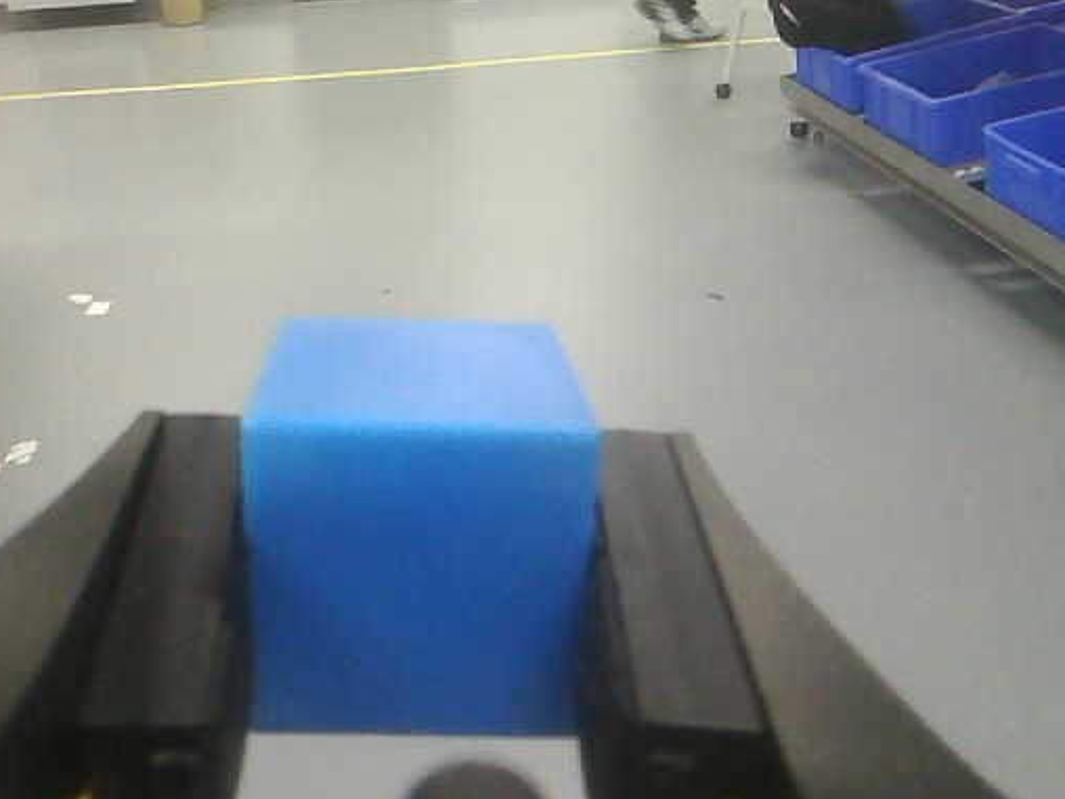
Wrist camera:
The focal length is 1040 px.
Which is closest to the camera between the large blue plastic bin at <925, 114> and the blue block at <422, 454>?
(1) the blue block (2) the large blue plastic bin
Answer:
1
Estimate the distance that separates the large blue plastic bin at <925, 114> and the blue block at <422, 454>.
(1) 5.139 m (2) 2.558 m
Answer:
2
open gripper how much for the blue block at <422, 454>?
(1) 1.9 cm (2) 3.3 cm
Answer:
2
